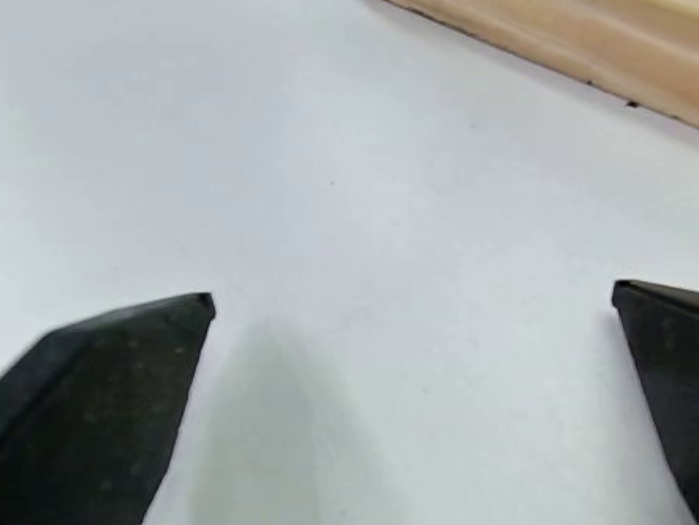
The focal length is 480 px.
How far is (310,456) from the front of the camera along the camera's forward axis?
0.090m

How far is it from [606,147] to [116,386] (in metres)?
0.137

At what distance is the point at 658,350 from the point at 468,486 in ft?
0.129

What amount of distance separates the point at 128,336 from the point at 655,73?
0.498 feet

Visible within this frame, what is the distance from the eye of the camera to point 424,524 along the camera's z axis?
7.9 centimetres

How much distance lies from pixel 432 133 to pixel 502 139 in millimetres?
22

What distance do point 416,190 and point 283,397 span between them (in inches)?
2.72

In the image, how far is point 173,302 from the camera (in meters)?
0.085

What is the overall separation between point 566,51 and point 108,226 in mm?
153

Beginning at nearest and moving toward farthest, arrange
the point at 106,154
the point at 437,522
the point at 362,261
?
the point at 437,522 < the point at 362,261 < the point at 106,154

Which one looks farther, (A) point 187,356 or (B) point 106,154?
(B) point 106,154

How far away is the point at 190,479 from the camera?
92 millimetres

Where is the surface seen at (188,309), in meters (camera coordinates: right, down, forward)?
(-0.029, 0.008, 0.087)

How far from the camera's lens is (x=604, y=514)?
7.6 centimetres

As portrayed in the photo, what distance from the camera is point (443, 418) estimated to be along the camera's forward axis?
3.57 inches

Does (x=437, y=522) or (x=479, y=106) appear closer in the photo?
(x=437, y=522)

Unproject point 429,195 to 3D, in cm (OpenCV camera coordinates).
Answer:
(2.2, -1.9, 13.3)

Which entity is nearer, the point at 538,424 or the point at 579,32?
the point at 538,424

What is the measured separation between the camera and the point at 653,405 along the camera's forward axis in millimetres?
80

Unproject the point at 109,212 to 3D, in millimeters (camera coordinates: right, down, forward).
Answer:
(-71, -15, 148)

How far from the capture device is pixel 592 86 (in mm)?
156

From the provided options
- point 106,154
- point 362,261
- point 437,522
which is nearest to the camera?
point 437,522

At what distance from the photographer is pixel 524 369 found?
0.095 metres
